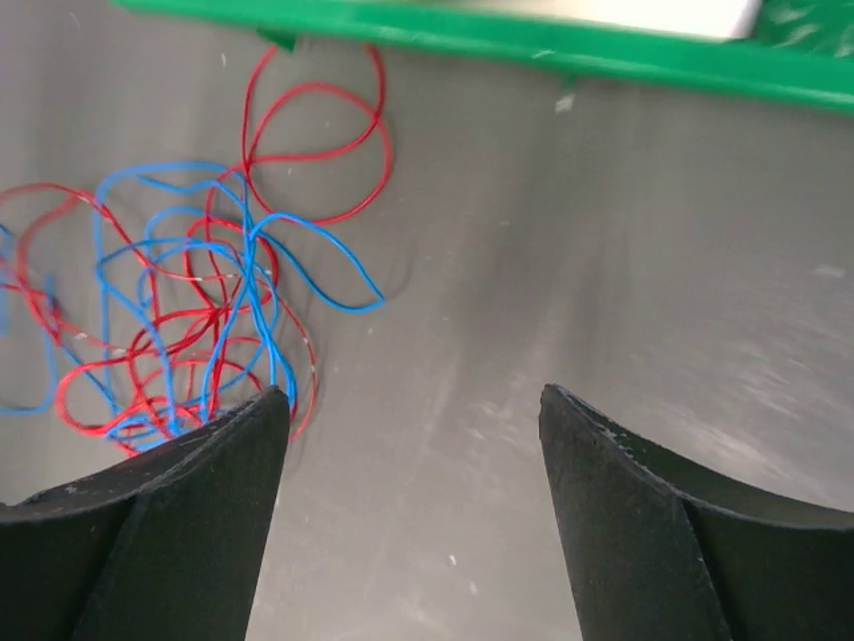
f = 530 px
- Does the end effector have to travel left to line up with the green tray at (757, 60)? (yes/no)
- no
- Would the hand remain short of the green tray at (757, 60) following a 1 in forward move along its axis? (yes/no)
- yes
